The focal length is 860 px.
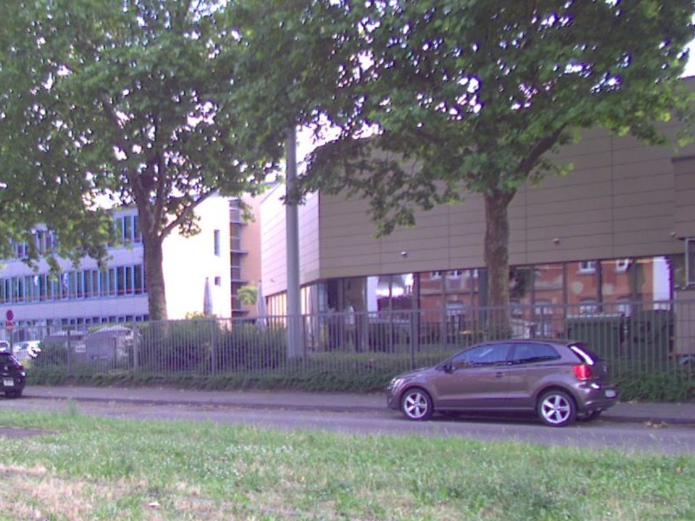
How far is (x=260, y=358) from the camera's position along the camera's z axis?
78.9 ft

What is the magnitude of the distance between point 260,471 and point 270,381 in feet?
48.3

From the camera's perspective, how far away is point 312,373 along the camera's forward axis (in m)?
22.3

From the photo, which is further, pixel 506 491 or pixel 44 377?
pixel 44 377

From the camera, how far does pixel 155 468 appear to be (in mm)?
9026

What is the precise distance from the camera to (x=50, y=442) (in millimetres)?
11459

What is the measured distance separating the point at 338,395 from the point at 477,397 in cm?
682

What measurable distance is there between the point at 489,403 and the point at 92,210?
1854 cm

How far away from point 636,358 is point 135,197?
17370 mm

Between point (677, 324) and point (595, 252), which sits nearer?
point (677, 324)

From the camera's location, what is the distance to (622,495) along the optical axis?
734 cm

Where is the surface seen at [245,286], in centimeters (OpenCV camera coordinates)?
(-770, 187, 6426)

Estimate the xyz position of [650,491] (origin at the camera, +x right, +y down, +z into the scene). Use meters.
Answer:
(2.54, 1.94, 7.83)

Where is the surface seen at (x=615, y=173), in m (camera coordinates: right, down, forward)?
(7.38, -2.32, 26.63)

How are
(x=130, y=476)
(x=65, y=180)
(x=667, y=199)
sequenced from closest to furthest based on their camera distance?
(x=130, y=476)
(x=667, y=199)
(x=65, y=180)

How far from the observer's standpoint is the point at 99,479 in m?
8.21

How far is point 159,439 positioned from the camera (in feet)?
38.5

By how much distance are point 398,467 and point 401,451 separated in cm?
191

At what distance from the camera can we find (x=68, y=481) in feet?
26.4

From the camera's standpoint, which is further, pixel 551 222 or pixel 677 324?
pixel 551 222

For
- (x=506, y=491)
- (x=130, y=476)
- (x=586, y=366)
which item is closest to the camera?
(x=506, y=491)

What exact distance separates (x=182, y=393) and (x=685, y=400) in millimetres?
12648

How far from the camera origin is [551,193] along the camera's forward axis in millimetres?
27473
